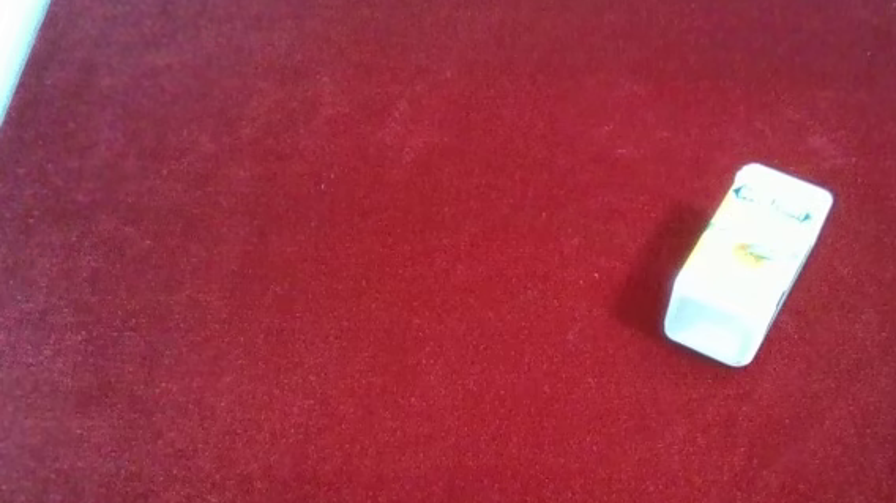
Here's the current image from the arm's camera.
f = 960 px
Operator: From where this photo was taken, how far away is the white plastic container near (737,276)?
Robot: About 15.5 in
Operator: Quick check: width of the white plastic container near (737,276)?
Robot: About 1.7 in
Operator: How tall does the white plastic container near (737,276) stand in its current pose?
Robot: About 1.6 in
